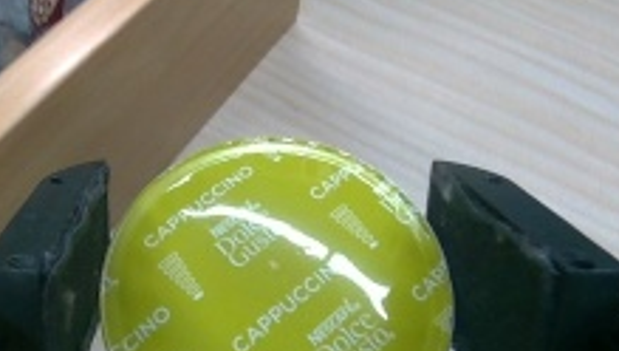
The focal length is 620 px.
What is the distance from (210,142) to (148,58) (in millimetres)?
59

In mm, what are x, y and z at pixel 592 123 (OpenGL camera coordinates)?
(100, 19, -238)

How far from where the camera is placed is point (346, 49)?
0.242 metres

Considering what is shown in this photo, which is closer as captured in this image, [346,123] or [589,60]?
[346,123]

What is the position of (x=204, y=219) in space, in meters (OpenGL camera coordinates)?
(-0.014, -0.006, -0.082)

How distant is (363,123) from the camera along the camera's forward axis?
8.82 inches

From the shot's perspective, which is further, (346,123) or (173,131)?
(346,123)

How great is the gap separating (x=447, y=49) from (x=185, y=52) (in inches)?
4.66

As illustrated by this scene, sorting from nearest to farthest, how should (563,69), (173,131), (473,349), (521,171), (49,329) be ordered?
(49,329) < (473,349) < (173,131) < (521,171) < (563,69)

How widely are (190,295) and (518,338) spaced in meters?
0.040

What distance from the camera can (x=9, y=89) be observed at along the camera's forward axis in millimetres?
121

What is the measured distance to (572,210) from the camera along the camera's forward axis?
0.216 meters

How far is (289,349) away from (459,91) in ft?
0.587

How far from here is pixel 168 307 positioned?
0.255 feet

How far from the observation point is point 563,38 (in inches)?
10.25

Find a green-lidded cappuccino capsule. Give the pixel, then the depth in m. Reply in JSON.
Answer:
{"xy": [278, 307], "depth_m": 0.078}

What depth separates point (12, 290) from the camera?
63 millimetres

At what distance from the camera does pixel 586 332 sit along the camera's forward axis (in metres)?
0.074
